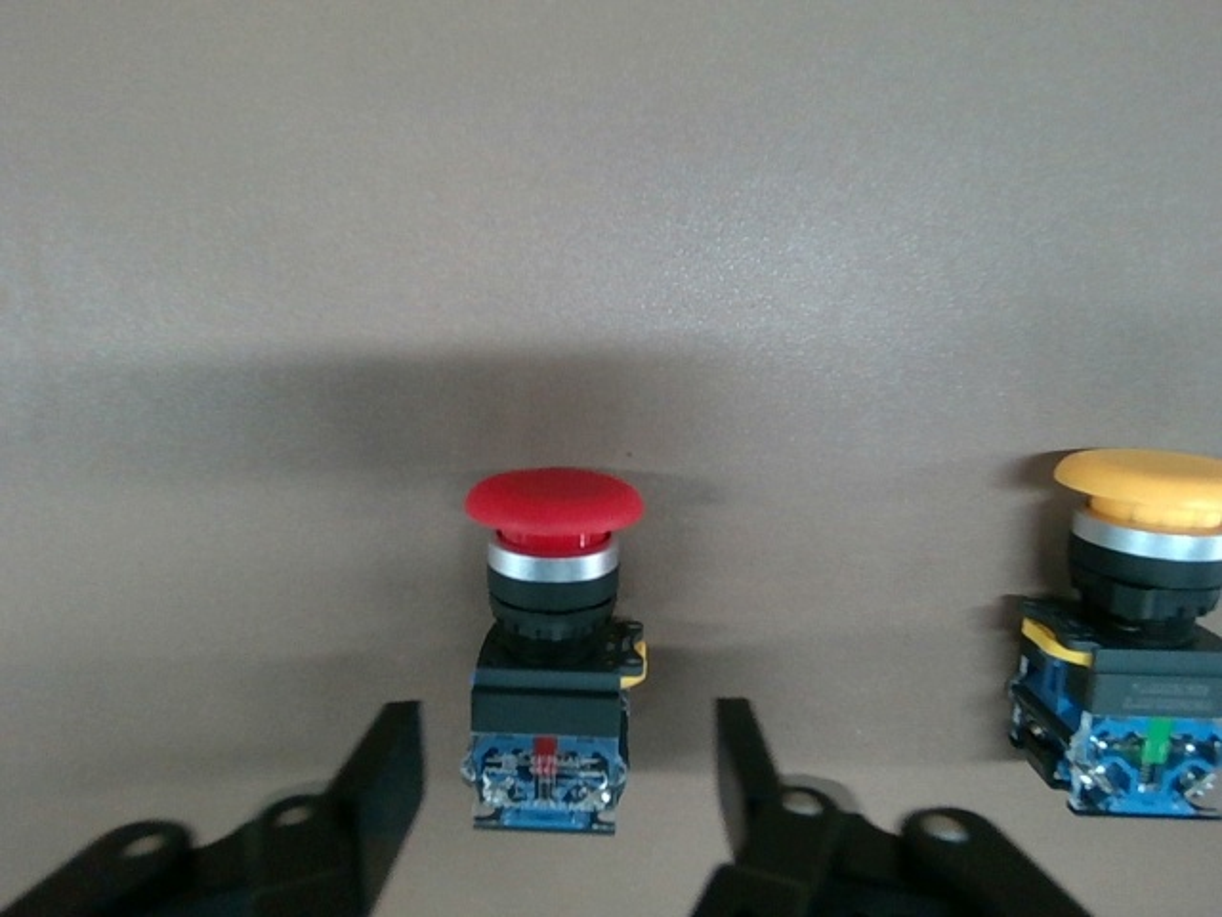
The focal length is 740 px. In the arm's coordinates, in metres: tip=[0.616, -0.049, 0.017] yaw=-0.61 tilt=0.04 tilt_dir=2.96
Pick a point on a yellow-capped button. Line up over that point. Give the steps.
Yellow-capped button: pixel (1137, 633)
Spot straight below the gripper: (566, 730)
Error right in the picture ~ 0.121 m
Error up in the picture ~ 0.025 m
Picture right, in the arm's axes = (cos(yaw), sin(yaw)) = (cos(-0.61), sin(-0.61)) = (0.820, -0.573)
Picture up, in the arm's axes = (-sin(yaw), cos(yaw)) = (0.573, 0.820)
Move = error right * picture right + error up * picture up = 0.121 * (0.820, -0.573) + 0.025 * (0.573, 0.820) = (0.114, -0.049) m
New position = tip + move = (0.616, -0.049) + (0.114, -0.049) = (0.730, -0.098) m
Distance to move = sqrt(0.114**2 + (-0.049)**2) = 0.124 m
Lined up before the move (within 0.02 m)? 0.124 >= 0.02, so no
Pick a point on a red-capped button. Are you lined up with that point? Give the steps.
Red-capped button: pixel (556, 633)
Spot straight below the gripper: (566, 730)
Error right in the picture ~ -0.001 m
Error up in the picture ~ 0.025 m
Picture right, in the arm's axes = (cos(yaw), sin(yaw)) = (cos(-0.61), sin(-0.61)) = (0.820, -0.573)
Picture up, in the arm's axes = (-sin(yaw), cos(yaw)) = (0.573, 0.820)
Move = error right * picture right + error up * picture up = -0.001 * (0.820, -0.573) + 0.025 * (0.573, 0.820) = (0.014, 0.021) m
New position = tip + move = (0.616, -0.049) + (0.014, 0.021) = (0.630, -0.028) m
Distance to move = sqrt(0.014**2 + 0.021**2) = 0.025 m
Lined up (within 0.02 m)? 0.025 >= 0.02, so no
